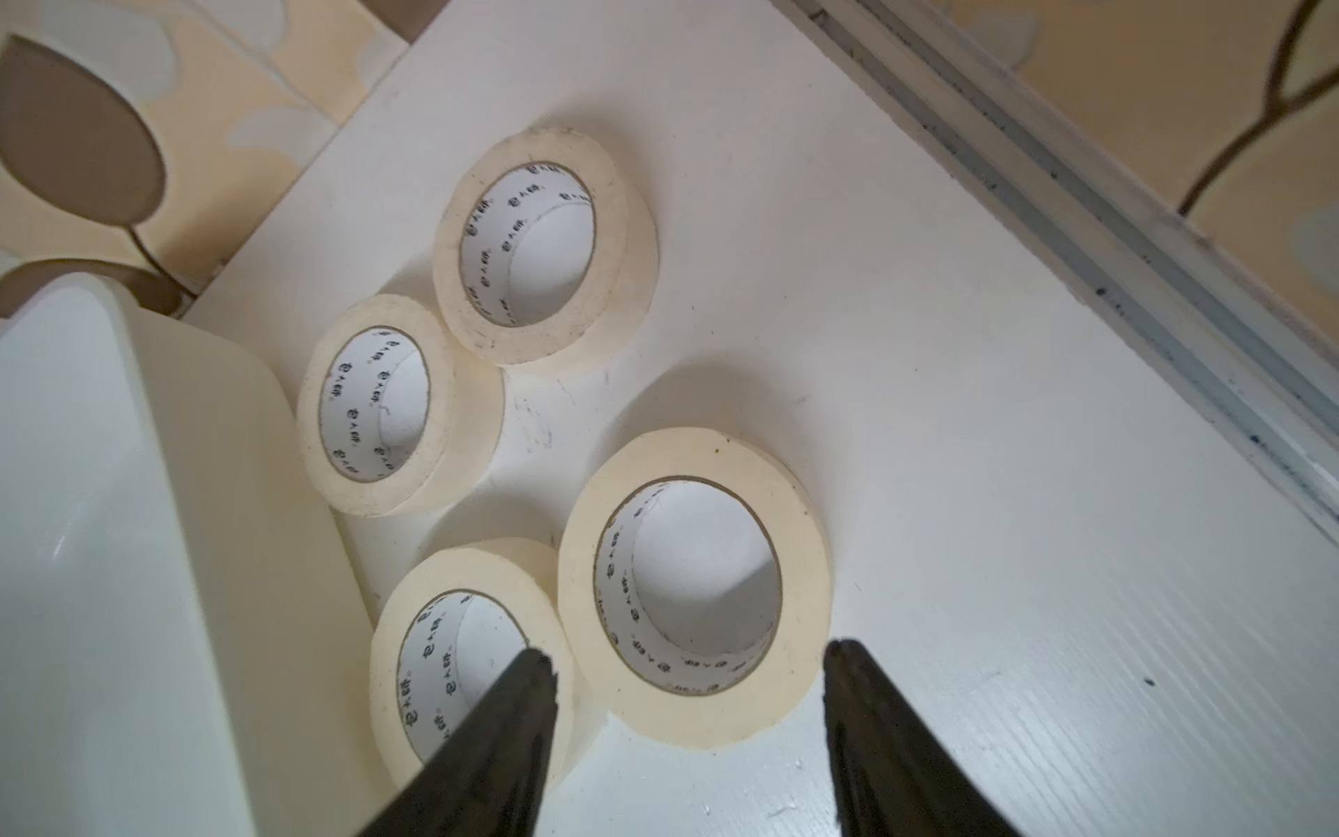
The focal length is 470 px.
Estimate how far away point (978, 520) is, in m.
0.195
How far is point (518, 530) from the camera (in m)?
0.257
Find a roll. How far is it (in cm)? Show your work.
Location: (690, 699)
Edges: (559, 585), (830, 591)
Span in pixels = sqrt((830 - 559)^2 + (591 - 585)^2) = 271 px
Actual span: about 11.3 cm
Distance from the camera = focal length * actual span / span in pixels = 470 * 11.3 / 271 = 19.6 cm
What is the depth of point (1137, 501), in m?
0.182
